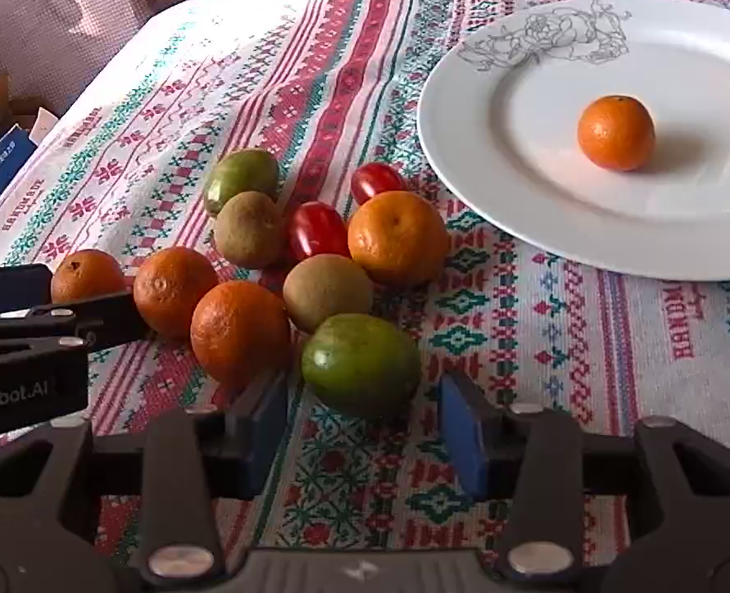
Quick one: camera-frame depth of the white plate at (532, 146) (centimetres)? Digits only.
22.9

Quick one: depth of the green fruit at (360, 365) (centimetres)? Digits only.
15.9

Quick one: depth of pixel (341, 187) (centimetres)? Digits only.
24.8

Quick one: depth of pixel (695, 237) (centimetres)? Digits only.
17.6

